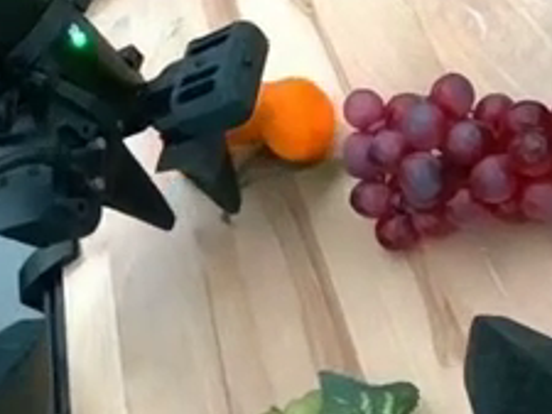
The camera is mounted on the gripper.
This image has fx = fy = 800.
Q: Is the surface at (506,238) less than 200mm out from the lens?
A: no
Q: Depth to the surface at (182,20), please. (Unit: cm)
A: 58.0cm
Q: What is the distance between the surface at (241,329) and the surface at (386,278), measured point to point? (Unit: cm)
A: 8.4cm
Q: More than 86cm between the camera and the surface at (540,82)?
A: no
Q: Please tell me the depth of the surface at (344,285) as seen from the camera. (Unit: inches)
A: 15.2in
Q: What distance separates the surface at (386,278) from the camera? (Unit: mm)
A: 373mm
